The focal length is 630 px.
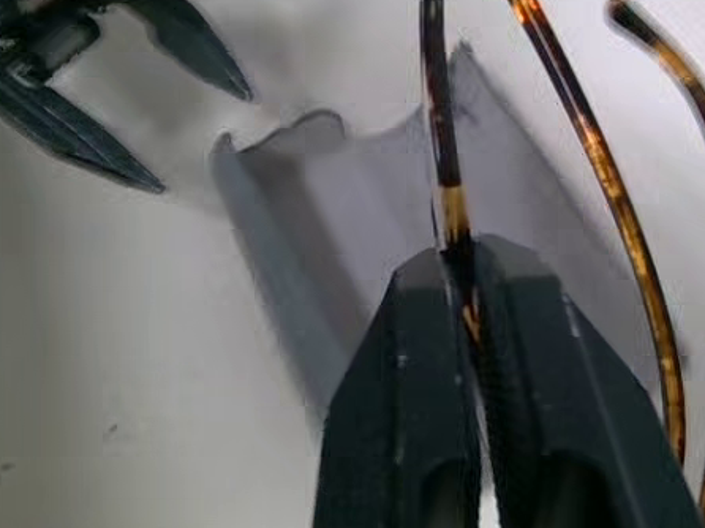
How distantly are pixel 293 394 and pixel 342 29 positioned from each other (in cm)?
18.4

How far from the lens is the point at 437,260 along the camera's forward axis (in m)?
0.085

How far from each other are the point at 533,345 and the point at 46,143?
0.684 feet

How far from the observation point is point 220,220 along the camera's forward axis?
0.257 metres

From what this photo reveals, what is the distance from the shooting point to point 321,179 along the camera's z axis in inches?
10.41

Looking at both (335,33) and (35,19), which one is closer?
(35,19)

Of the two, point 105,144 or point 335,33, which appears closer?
point 105,144

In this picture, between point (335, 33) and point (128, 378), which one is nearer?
point (128, 378)

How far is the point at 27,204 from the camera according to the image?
265mm

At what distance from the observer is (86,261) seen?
25.3 centimetres

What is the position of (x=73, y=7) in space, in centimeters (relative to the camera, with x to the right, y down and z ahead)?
(-10.5, -9.7, 23.6)

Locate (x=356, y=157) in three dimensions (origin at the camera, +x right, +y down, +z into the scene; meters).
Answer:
(0.002, -0.046, 0.269)

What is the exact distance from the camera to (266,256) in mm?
248

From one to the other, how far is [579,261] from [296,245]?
110 millimetres

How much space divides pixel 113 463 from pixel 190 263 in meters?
0.076

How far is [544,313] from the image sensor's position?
7.1cm

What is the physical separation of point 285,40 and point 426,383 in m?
0.273

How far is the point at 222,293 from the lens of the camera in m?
0.243

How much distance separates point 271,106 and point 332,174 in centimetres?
4.8

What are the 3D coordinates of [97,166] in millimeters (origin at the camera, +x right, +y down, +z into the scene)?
(-90, -35, 226)

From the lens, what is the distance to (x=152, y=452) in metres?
0.218
